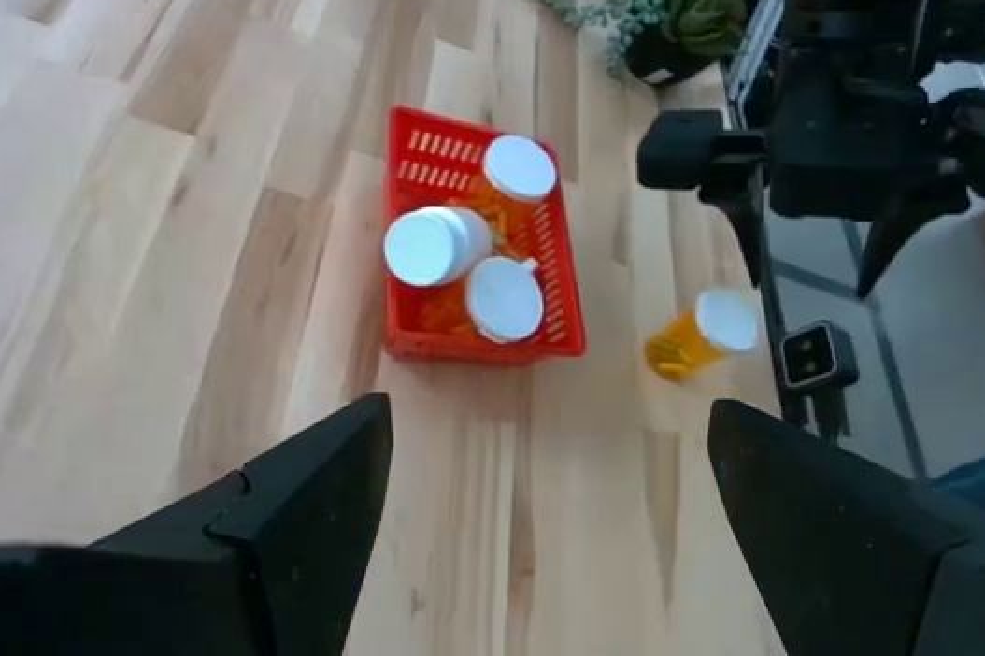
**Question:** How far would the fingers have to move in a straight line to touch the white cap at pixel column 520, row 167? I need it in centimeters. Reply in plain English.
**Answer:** About 27.9 cm from the white cap at pixel column 520, row 167.

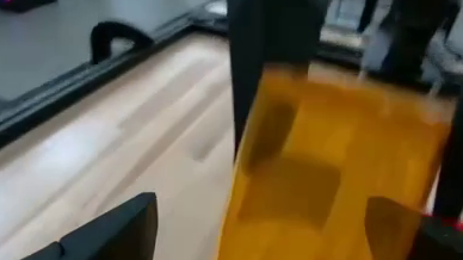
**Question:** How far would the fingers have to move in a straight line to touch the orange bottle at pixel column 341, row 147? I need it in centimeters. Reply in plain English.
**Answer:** About 3.9 cm from the orange bottle.

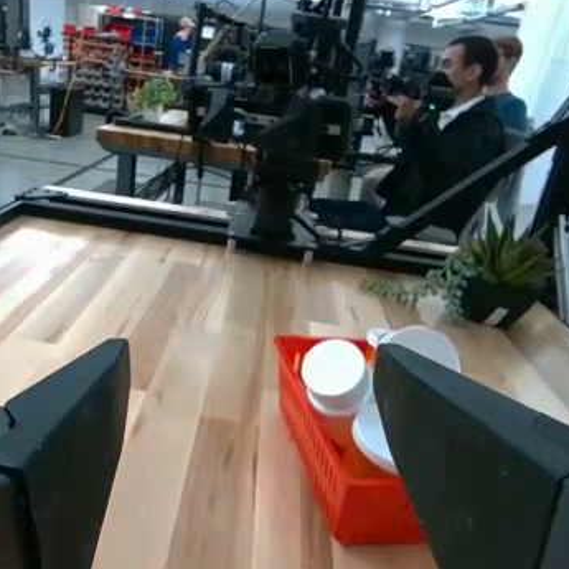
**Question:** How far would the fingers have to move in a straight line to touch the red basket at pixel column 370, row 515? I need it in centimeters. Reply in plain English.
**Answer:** About 21.9 cm from the red basket at pixel column 370, row 515.

